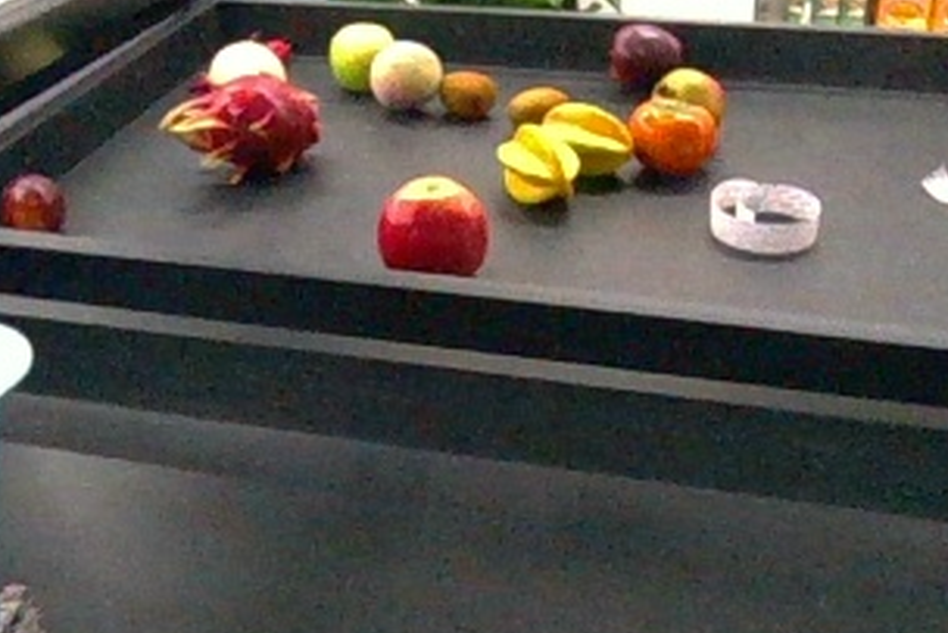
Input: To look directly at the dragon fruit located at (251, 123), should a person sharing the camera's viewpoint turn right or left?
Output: left
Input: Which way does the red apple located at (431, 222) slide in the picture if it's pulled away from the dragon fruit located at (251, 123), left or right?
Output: right
